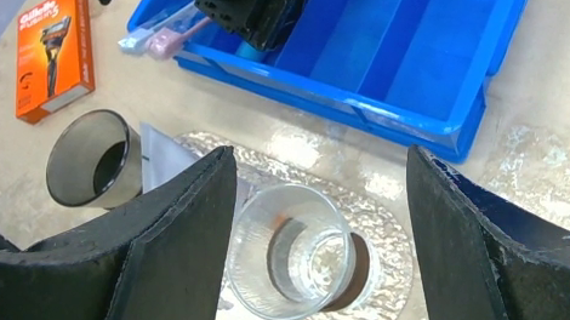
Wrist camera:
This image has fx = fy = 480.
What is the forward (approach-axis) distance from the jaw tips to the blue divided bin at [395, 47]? The blue divided bin at [395, 47]: 218 millimetres.
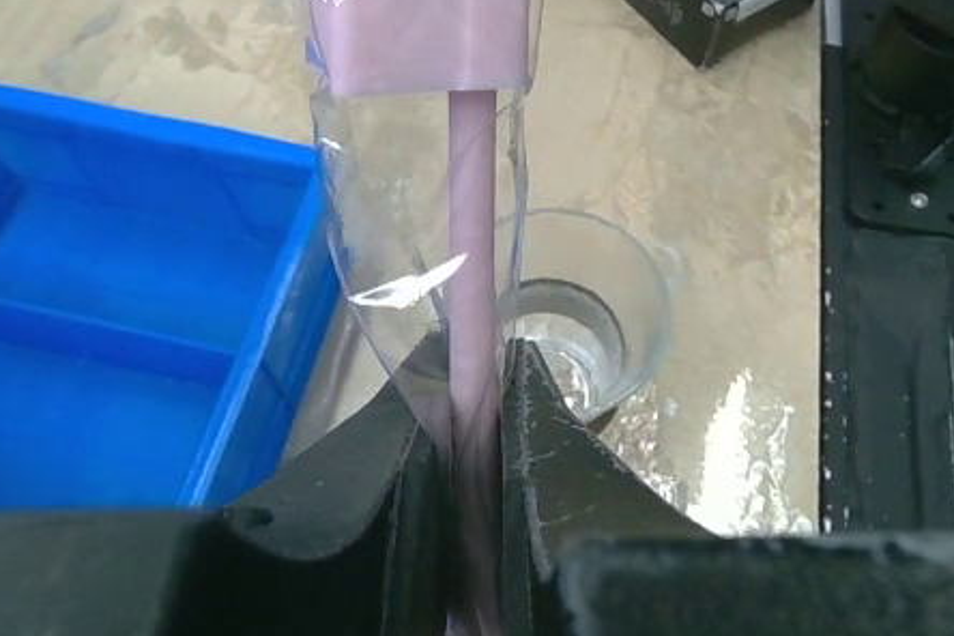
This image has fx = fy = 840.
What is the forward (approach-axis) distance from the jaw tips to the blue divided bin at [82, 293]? The blue divided bin at [82, 293]: 170 millimetres.
